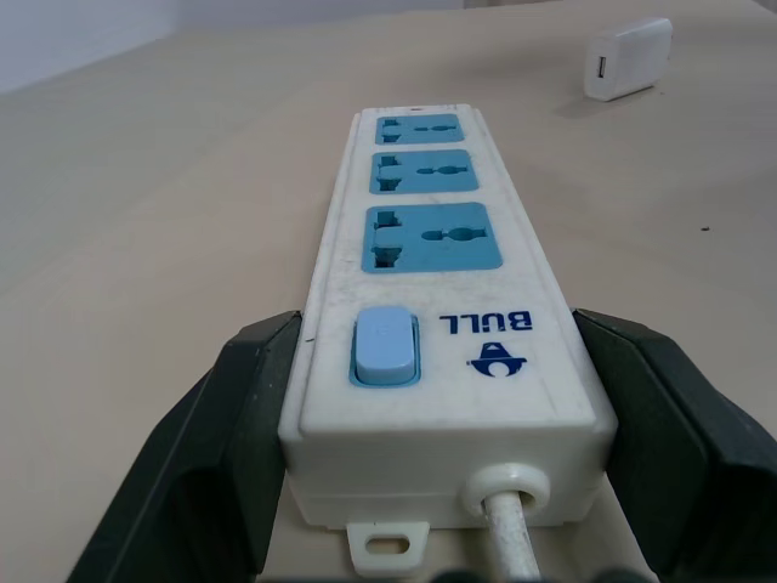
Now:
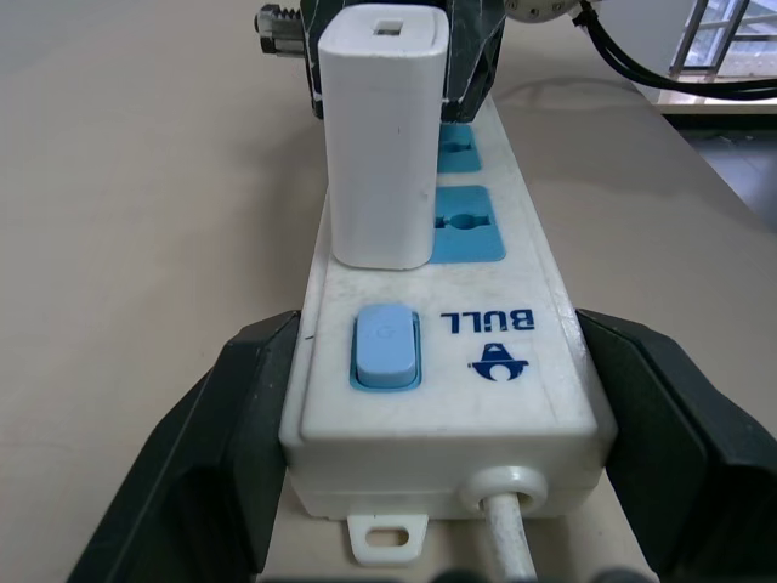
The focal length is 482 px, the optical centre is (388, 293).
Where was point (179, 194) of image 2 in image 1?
hidden
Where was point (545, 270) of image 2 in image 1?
moved
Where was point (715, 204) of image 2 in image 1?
out of view
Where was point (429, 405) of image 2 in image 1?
moved
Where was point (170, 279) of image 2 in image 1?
hidden
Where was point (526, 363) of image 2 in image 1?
moved
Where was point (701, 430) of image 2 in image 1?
on the gripper
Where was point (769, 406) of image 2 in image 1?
out of view
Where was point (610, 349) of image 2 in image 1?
on the gripper
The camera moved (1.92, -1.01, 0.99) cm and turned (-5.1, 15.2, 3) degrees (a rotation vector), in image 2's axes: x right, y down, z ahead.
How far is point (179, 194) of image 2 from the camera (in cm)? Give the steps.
In image 1: hidden, so can't triangulate
Estimated depth ≈ 19.2 cm
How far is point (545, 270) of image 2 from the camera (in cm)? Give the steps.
In image 1: it moved, so can't triangulate
Estimated depth ≈ 10.8 cm
